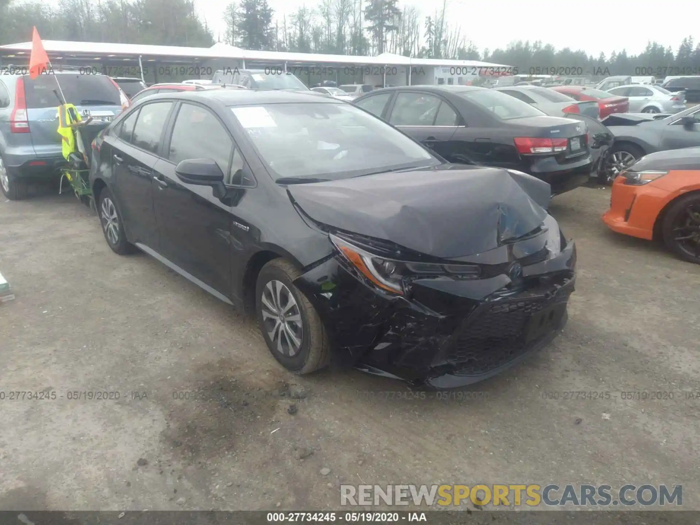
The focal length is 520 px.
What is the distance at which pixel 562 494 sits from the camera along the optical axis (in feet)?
7.63

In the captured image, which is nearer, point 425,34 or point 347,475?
point 347,475

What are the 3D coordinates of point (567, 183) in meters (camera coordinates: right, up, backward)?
(2.46, 0.89, -5.86)

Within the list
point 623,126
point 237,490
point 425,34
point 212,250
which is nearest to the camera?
point 237,490

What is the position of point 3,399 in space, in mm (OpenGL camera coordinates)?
(-2047, -807, -3062)

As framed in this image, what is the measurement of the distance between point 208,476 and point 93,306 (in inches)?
93.7

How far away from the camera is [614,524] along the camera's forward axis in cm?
218

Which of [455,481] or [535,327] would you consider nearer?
[455,481]

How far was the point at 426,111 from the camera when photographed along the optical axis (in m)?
6.44

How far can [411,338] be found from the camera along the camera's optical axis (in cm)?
259

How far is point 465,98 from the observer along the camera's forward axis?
20.4 feet

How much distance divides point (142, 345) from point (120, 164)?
187 cm

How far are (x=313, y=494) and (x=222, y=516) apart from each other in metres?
0.40

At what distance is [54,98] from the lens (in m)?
7.34

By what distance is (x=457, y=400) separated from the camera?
2973mm

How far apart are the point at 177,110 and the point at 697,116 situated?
671 centimetres

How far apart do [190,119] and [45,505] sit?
2697mm

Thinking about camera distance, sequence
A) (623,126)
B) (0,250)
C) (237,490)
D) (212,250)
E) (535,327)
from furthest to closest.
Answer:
1. (623,126)
2. (0,250)
3. (212,250)
4. (535,327)
5. (237,490)

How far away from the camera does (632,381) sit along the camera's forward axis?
3.10 meters

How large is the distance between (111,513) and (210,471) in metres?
0.44

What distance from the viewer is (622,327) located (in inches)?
146

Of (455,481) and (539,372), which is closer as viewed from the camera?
(455,481)

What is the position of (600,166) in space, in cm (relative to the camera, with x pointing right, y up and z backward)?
(385, 148, -796)
